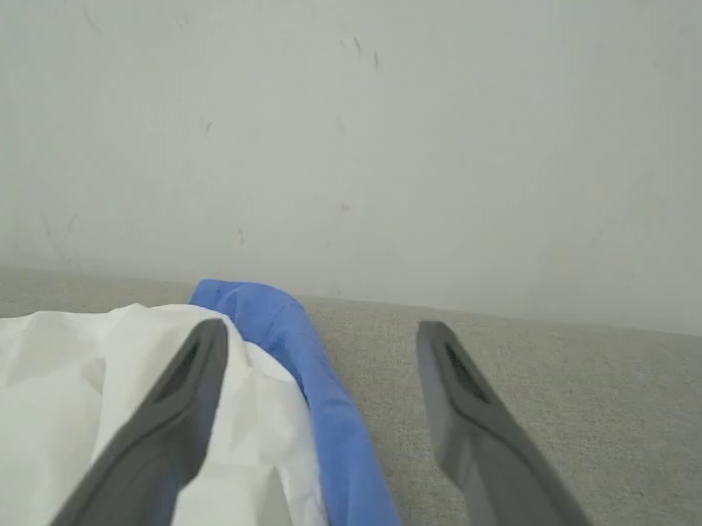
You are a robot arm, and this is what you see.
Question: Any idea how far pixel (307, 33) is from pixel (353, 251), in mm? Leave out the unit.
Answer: 239

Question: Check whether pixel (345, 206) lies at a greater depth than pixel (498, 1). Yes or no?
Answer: yes

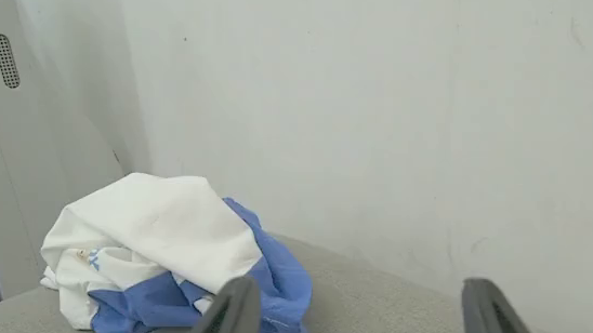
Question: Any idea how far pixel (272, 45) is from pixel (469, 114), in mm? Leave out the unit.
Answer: 328

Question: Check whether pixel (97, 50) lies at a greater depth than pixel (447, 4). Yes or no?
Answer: yes

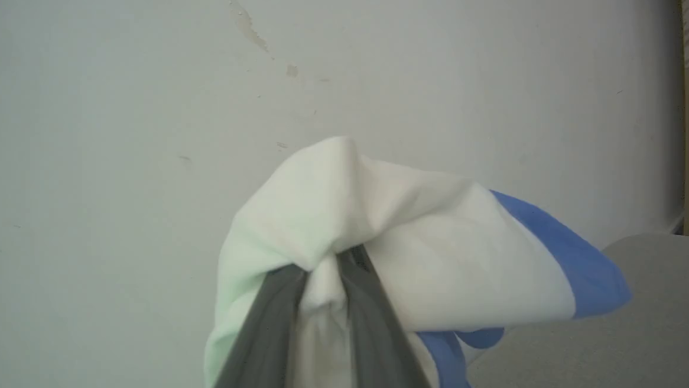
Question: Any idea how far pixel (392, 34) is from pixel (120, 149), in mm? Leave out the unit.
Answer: 408

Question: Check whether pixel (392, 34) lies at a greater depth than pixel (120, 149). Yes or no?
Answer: yes

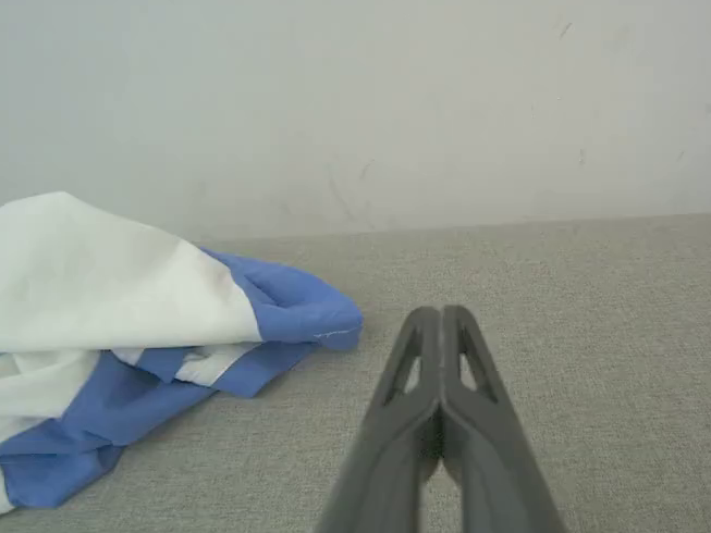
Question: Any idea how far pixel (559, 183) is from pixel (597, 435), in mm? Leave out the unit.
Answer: 379

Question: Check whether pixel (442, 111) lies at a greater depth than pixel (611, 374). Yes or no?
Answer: yes

